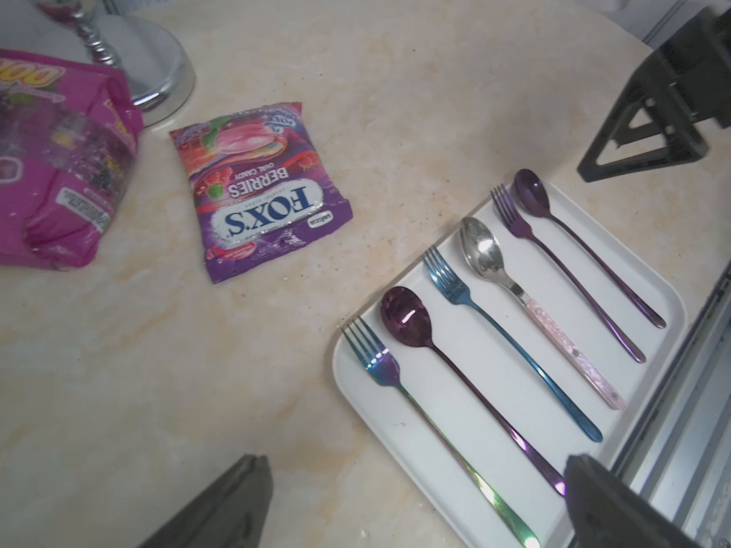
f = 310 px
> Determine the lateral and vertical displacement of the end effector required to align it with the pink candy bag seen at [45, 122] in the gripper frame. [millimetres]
Shift 256 millimetres left and 81 millimetres up.
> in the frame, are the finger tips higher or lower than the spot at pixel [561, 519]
The finger tips are higher in the frame.
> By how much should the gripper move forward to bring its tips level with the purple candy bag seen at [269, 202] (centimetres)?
It's 20.6 centimetres.
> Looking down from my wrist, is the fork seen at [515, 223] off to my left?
no
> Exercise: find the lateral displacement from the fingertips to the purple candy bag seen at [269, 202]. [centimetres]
Probably 11.4 centimetres left.
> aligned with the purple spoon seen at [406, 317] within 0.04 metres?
no
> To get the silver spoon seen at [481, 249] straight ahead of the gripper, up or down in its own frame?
Go down.
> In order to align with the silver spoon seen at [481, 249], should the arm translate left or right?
Right, I think.
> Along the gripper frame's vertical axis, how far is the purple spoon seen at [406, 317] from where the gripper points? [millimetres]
Move 52 millimetres down.
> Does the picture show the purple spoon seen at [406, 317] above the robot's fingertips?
Yes.
